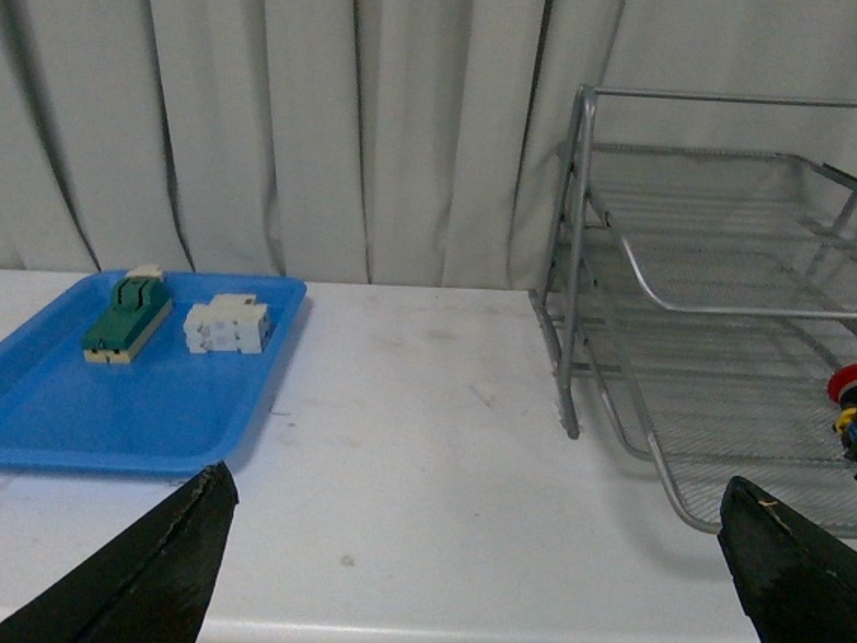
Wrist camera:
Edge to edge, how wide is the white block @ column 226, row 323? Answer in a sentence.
I'd estimate 84 mm.
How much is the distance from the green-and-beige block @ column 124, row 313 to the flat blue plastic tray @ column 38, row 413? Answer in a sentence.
It's about 136 mm.
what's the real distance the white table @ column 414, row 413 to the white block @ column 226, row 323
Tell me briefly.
About 213 mm.
